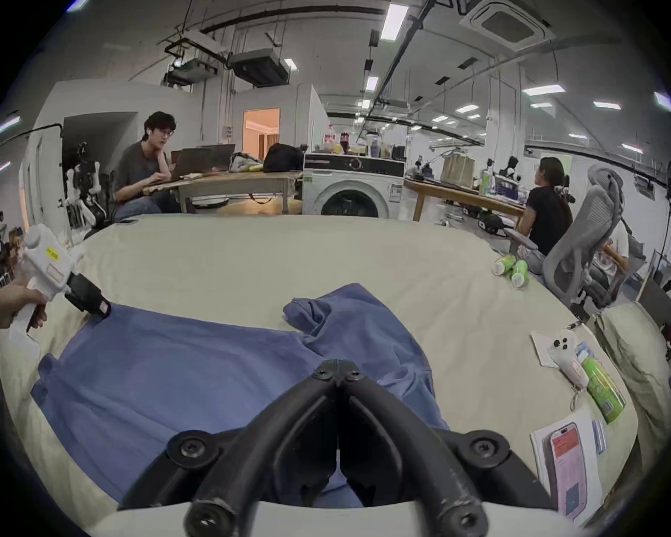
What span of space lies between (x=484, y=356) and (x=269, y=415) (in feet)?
1.068

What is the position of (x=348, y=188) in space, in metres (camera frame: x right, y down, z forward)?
(0.073, -0.458, 1.151)

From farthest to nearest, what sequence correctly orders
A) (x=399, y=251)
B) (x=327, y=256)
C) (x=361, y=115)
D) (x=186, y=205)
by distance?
(x=361, y=115), (x=186, y=205), (x=399, y=251), (x=327, y=256)

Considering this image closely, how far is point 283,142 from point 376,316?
6271mm

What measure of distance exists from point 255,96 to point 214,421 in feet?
22.772

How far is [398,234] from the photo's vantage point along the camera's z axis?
0.735m

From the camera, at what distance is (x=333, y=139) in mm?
1333

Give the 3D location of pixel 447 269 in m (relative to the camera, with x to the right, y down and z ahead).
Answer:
(0.294, 0.004, 0.502)

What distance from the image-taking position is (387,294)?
0.390 metres

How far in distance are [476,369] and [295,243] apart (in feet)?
1.692

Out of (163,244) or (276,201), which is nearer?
(163,244)

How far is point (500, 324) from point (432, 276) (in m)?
0.195

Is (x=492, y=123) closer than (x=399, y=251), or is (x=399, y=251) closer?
(x=399, y=251)

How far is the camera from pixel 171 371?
0.615 ft

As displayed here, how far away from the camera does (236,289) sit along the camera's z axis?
368 millimetres

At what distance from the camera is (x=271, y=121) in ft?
16.416

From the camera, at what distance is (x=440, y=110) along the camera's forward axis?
18.744 ft

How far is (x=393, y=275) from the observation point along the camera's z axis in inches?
17.89

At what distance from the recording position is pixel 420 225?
0.886 meters

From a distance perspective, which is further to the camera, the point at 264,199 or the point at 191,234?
the point at 264,199

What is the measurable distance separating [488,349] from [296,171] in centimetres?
111.2

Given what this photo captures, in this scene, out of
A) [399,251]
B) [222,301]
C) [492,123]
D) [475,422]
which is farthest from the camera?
[492,123]

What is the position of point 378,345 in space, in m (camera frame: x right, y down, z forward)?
(0.052, 0.092, 0.240)
